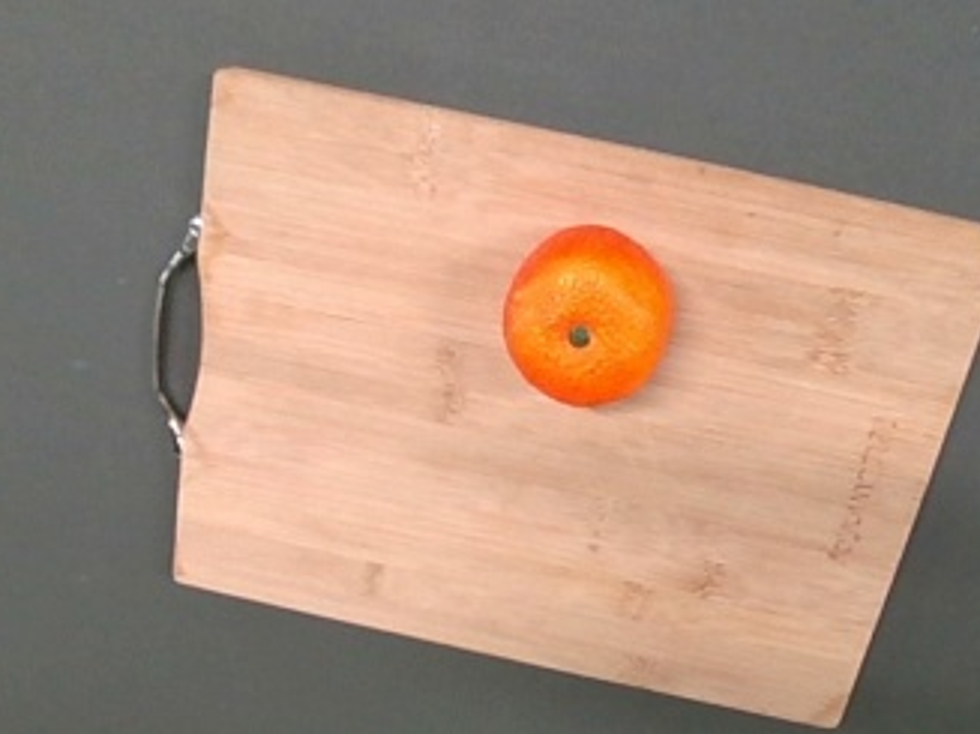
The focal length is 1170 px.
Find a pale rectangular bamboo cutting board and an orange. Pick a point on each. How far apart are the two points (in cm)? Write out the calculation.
Pale rectangular bamboo cutting board: pixel (699, 537), depth ≈ 52.6 cm
Orange: pixel (591, 301), depth ≈ 43.7 cm
Gap across the image ≈ 10.5 cm
Depth gap = 52.6 − 43.7 = 8.9 cm
Straight-line distance = √(gap across the image² + depth gap²) = √(10.5² + 8.9²) = 13.8 cm
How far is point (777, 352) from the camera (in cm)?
48.9
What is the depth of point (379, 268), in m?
0.49
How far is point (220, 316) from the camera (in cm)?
51.2
